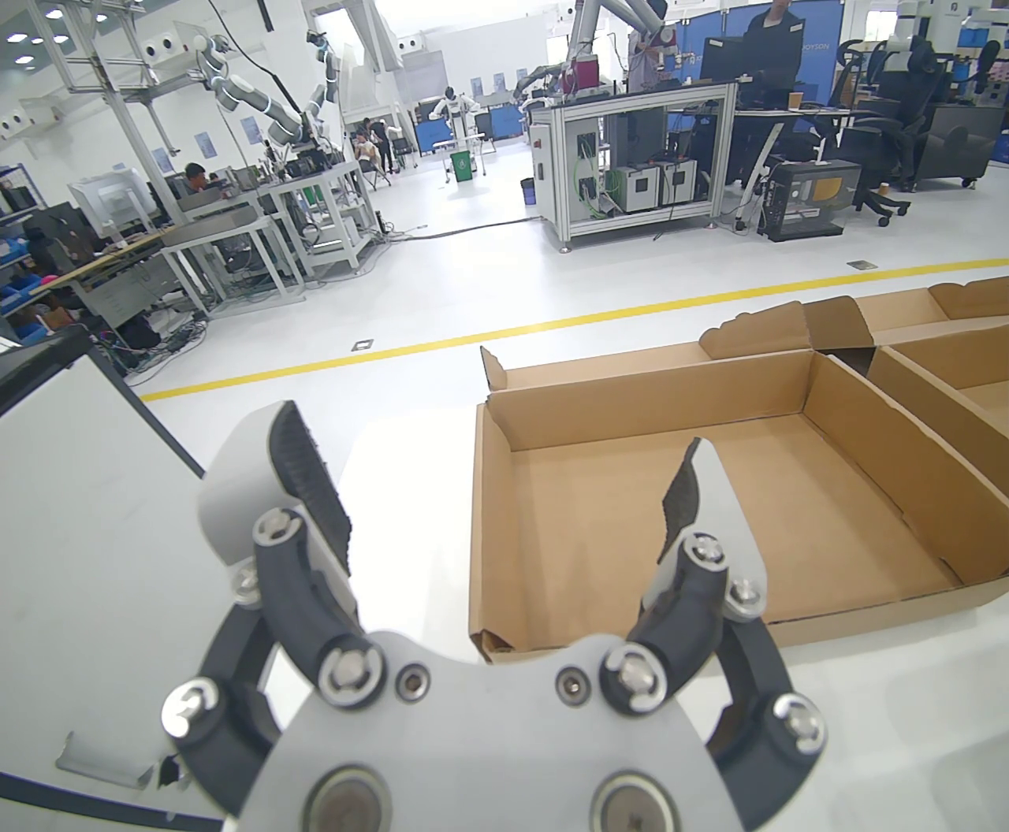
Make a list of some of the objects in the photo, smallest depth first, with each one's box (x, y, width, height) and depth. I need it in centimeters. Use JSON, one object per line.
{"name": "open cardboard box", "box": [470, 350, 539, 310], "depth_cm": 26.6}
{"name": "black computer monitor", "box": [739, 27, 64, 82], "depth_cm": 209.3}
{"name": "black computer monitor", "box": [700, 37, 43, 45], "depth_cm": 239.7}
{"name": "black office chair", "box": [772, 40, 92, 122], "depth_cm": 240.6}
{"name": "black office chair", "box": [825, 117, 86, 110], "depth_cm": 242.4}
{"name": "blue partition panel", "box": [672, 11, 51, 71], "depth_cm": 270.8}
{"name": "green trash bin", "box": [450, 150, 23, 32], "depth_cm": 553.4}
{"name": "blue partition panel", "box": [490, 104, 33, 35], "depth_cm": 560.6}
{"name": "blue partition panel", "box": [415, 119, 37, 35], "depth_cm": 577.2}

